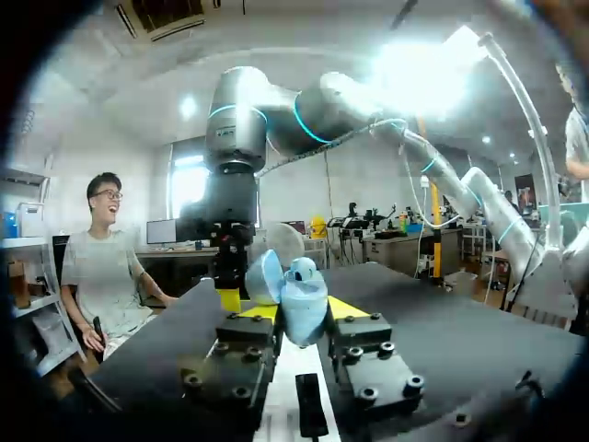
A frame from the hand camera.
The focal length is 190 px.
Distance between the point at x=329, y=197 and the point at x=254, y=277 please
Measure in centimeters. Leave out the unit. 276.3
Distance between the point at x=211, y=153 and the point at x=387, y=355 please
Measure in centimeters. Leave out the unit. 26.7
Distance between the point at x=169, y=159 and the point at x=305, y=180 please
Measure in centimeters. Leave out the unit. 231.5
What's the distance from my viewpoint to the point at x=211, y=153, in centimeters? Leave out the unit. 22.0
Tell me how far into the scene the point at x=169, y=159 sits, measured from the camera. Measure in centimeters. Leave out the unit. 254.6
Checking: how far is the point at x=401, y=307 from my camera right now, in centimeters? Leave out the unit. 32.4
Tell me how much more distant the point at x=329, y=197 is than the point at x=254, y=277. Measure in centimeters. Leave out the unit. 269.9
